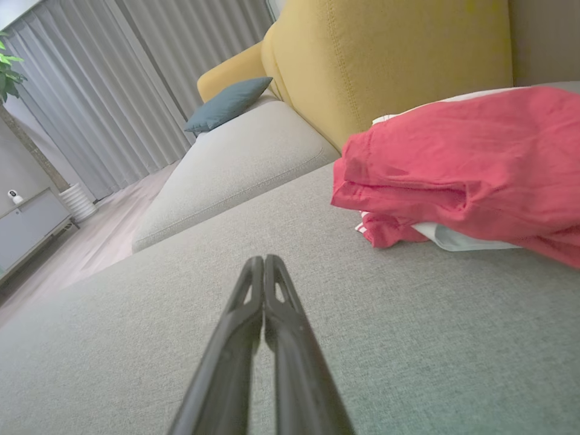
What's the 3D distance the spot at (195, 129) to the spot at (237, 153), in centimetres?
118.9 centimetres
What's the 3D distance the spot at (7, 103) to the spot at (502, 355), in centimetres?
445.8 centimetres
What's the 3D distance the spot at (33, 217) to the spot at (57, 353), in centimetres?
291.4 centimetres
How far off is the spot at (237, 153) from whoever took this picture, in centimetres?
83.2 centimetres
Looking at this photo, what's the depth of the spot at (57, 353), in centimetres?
30.5 centimetres
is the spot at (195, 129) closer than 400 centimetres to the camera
yes
